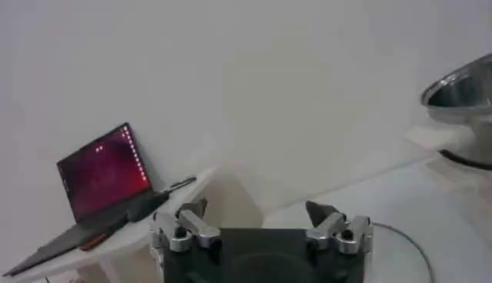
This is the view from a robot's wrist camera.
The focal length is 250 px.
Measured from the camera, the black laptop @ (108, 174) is 0.883 m away.
